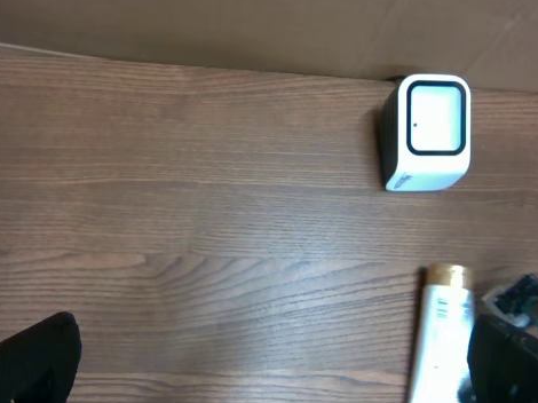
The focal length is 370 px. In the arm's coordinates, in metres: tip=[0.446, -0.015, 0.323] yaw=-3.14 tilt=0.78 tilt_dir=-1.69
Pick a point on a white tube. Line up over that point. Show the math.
White tube: at (445, 319)
Where the gripper would land: (229, 327)
Error right in the picture: about 0.232 m
Error up in the picture: about 0.010 m
Picture right, in the arm's axes = (cos(yaw), sin(yaw)) = (cos(-3.14), sin(-3.14)) = (-1.000, -0.002)
Picture up, in the arm's axes = (-sin(yaw), cos(yaw)) = (0.002, -1.000)
Move = error right * picture right + error up * picture up = 0.232 * (-1.000, -0.002) + 0.010 * (0.002, -1.000) = (-0.232, -0.010) m
New position = tip + move = (0.446, -0.015) + (-0.232, -0.010) = (0.214, -0.025) m
Length of the move = sqrt((-0.232)^2 + (-0.010)^2) = 0.232 m
Lined up to begin with (within 0.02 m)? 0.232 >= 0.02, so no
